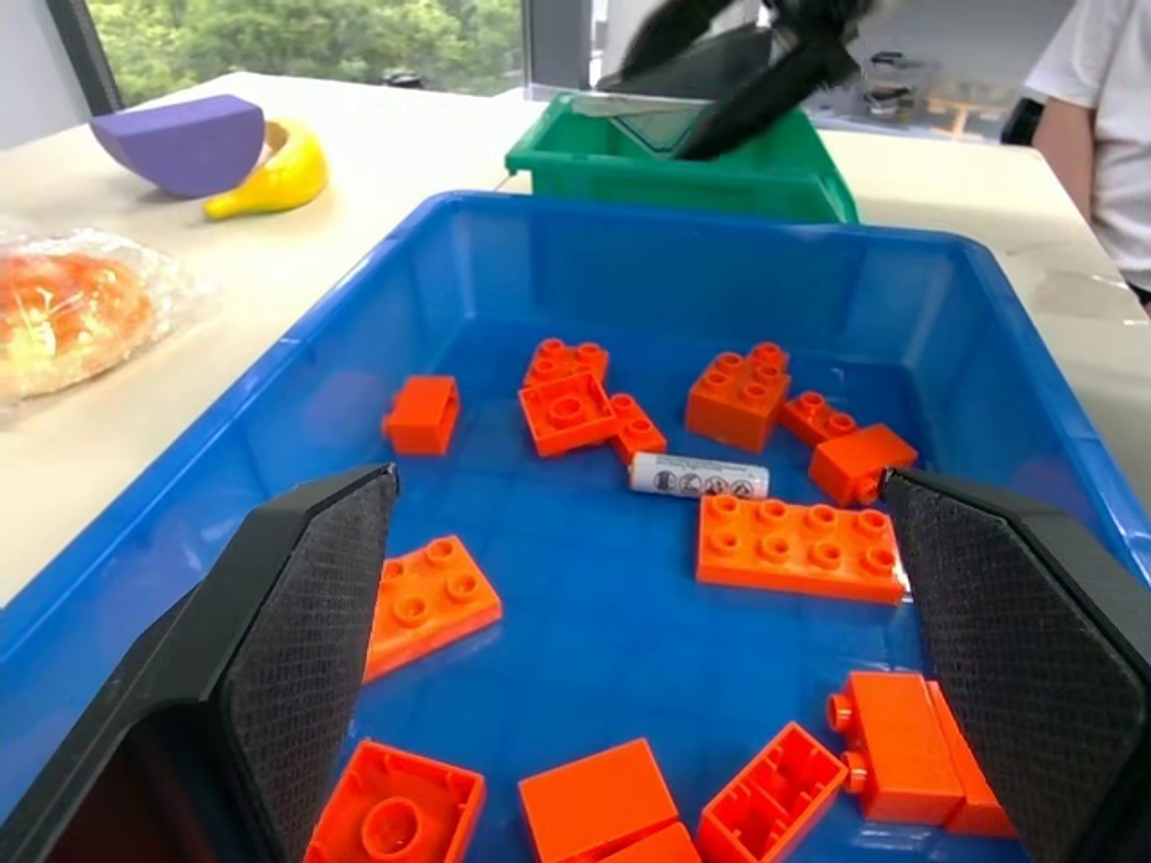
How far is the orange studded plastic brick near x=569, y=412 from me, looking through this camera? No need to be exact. The orange studded plastic brick near x=569, y=412 sits about 0.27 metres away.
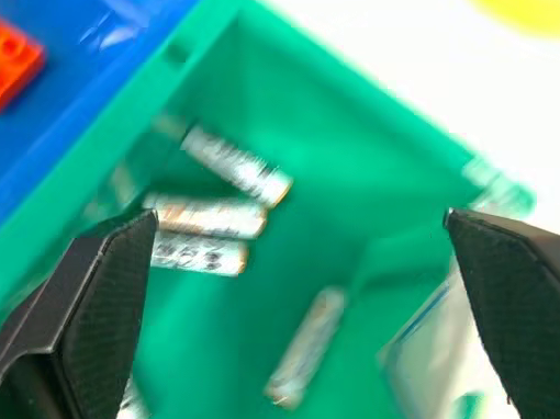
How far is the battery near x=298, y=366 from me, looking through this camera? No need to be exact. The battery near x=298, y=366 sits about 0.18 metres away.
